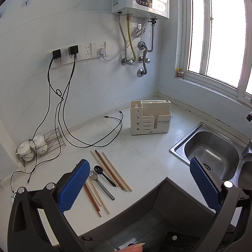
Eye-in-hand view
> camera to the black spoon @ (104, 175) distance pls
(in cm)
45.9 centimetres
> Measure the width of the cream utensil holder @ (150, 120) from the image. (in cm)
21.2 centimetres
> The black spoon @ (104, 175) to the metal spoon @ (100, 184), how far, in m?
0.044 metres
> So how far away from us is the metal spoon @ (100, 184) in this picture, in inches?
16.8 inches
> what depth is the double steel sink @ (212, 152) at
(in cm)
72.2 centimetres
